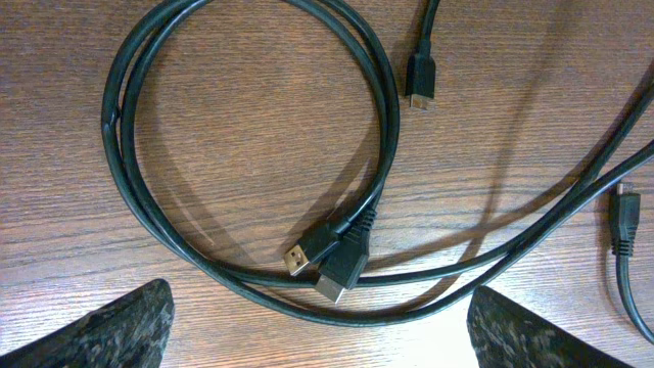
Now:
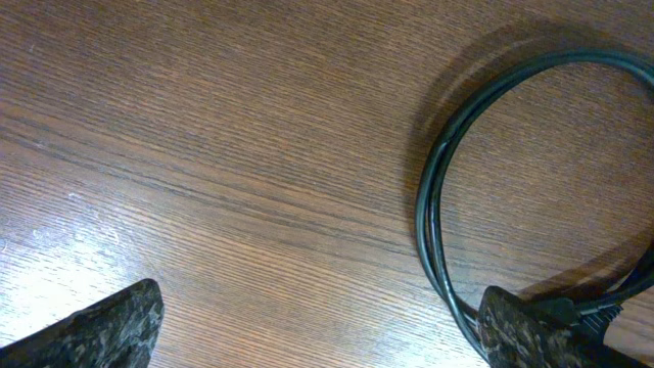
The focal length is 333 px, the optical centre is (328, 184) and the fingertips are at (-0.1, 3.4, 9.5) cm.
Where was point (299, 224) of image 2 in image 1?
[34, 258]
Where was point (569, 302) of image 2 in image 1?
[327, 226]
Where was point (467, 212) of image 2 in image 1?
[195, 180]
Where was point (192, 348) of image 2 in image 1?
out of view
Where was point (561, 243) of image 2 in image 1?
[301, 173]
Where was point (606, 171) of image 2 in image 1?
[305, 90]
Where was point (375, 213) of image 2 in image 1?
[105, 216]
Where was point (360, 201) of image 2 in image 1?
[84, 212]
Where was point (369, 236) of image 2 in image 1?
[112, 241]
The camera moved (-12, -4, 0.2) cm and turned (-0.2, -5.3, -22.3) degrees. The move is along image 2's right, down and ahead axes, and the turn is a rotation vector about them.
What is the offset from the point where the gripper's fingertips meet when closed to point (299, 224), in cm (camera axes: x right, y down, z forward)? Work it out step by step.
Same point in image 1: (34, 258)
Lens distortion: small
With the camera's turn undone = (34, 258) rotated by (0.2, 5.3, 22.3) degrees = (79, 149)
Shift in x = 79 - 299 = -220 px
Pixels from centre = 79 - 328 = -249 px
Depth = (focal length * move right - pixels from centre * move ahead) / shift = (333 * (-12) - (-249) * 0.2) / (-220) = (-3996 - (-49.8)) / (-220) = -3946.2 / (-220) = 17.9 cm
Right of the camera = (x - centre x) * depth / focal length = (299 - 328) * 17.9 / 333 = -1.6 cm
Down from the camera = (y - centre y) * depth / focal length = (224 - 184) * 17.9 / 333 = 2.2 cm
From the fingertips = (right, down, depth) - fingertips = (-1.6, 2.2, 17.9) - (-0.1, 3.4, 9.5) = (-1.5, -1.2, 8.4) cm
Between the fingers? no
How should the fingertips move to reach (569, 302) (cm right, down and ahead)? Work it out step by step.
Same point in image 1: (327, 226)
Lens distortion: small
With the camera's turn undone = (327, 226) rotated by (0.2, 5.3, 22.3) degrees = (341, 227)
Shift in x = 341 - 569 = -228 px
Pixels from centre = 341 - 328 = 13 px
Depth = (focal length * move right - pixels from centre * move ahead) / shift = (333 * (-12) - 13 * 0.2) / (-228) = (-3996 - 2.6) / (-228) = -3998.6 / (-228) = 17.5 cm
Right of the camera ~ 12.9 cm
Down from the camera ~ 6.3 cm
From the fingertips = (right, down, depth) - fingertips = (12.9, 6.3, 17.5) - (-0.1, 3.4, 9.5) = (13.0, 2.9, 8.0) cm
Between the fingers? no
